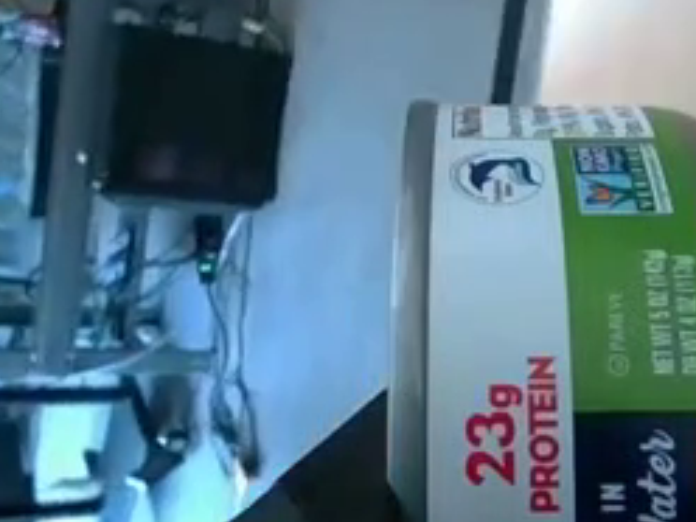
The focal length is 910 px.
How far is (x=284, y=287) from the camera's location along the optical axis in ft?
8.942

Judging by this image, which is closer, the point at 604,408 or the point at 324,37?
the point at 604,408

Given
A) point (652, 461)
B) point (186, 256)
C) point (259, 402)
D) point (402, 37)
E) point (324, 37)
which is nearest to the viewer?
point (652, 461)

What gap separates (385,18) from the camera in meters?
2.318

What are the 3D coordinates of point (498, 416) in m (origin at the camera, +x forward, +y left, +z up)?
(0.074, -0.012, -0.013)

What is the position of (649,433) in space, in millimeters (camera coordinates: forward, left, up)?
(72, -25, -14)

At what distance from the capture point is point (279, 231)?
2.785 m

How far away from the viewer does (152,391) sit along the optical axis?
361.2cm

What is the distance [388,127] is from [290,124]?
55.9 centimetres

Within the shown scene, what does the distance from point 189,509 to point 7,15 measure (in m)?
1.760

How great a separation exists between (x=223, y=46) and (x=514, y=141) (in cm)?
273.0

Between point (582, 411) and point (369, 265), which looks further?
point (369, 265)

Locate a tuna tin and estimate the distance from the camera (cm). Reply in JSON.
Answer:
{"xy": [590, 444], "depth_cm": 7.2}

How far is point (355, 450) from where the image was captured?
0.271 feet

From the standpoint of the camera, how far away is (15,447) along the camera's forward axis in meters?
3.721

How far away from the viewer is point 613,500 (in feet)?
0.233

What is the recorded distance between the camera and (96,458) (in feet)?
12.602

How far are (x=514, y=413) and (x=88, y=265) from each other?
118.49 inches
